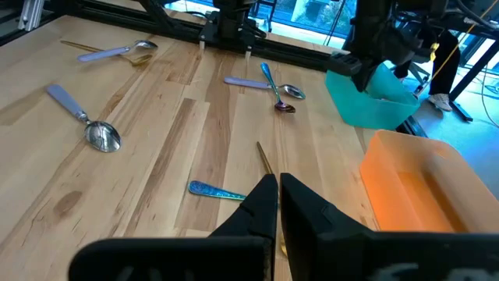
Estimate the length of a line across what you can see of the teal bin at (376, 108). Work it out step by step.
Physical size: about 14.3 cm
Edge pixels: (334, 103), (411, 93)
Size in the image = sqrt((411 - 334)^2 + (103 - 93)^2) = 78 px
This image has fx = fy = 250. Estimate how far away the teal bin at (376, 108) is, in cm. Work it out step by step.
Depth = focal length * physical size / size in the image = 250 * 14.3 / 78 = 45.8 cm
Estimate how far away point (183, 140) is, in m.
0.354
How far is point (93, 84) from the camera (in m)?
0.399
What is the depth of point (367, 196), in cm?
35.3
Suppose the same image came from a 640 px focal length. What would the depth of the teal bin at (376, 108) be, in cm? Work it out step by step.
Depth = focal length * physical size / size in the image = 640 * 14.3 / 78 = 117.3 cm
